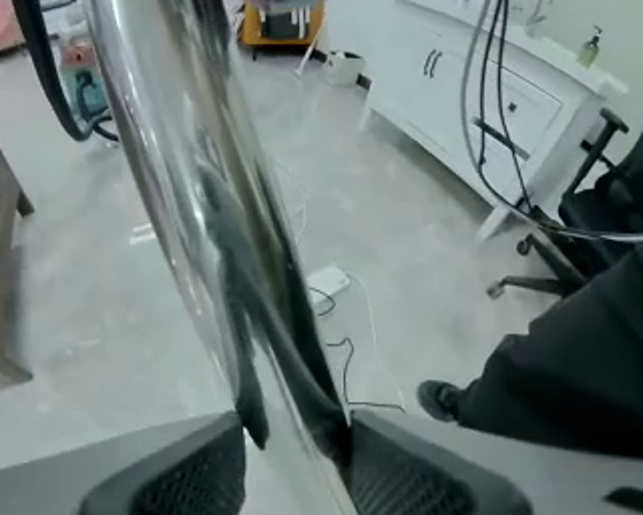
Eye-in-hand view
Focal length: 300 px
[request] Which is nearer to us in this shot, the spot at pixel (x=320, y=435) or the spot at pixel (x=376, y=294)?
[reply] spot at pixel (x=320, y=435)
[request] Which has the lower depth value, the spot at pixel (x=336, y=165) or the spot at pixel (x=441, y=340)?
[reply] spot at pixel (x=441, y=340)
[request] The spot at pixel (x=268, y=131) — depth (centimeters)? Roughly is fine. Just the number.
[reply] 157
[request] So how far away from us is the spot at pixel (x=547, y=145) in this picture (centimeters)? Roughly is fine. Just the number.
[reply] 95
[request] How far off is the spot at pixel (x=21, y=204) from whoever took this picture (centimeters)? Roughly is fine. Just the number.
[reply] 88
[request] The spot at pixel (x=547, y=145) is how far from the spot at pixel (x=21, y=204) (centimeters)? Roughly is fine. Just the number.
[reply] 203
